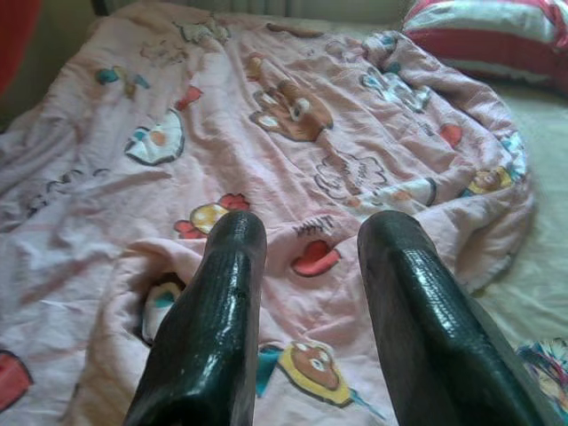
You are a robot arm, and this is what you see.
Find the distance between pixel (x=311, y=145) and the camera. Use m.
0.653
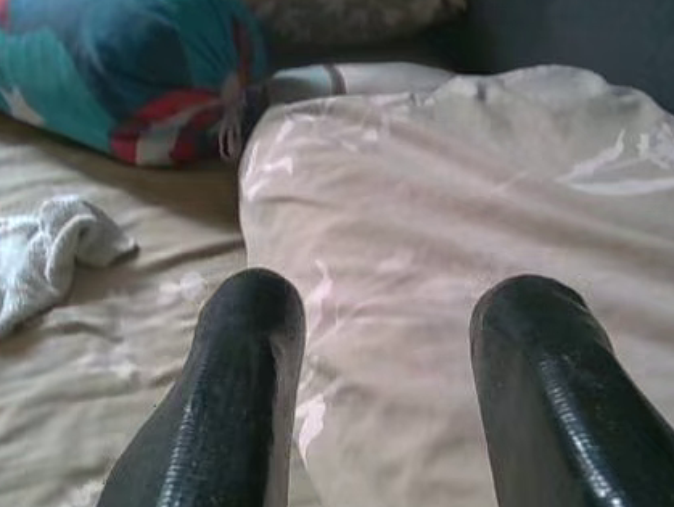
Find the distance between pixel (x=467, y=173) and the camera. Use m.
0.465
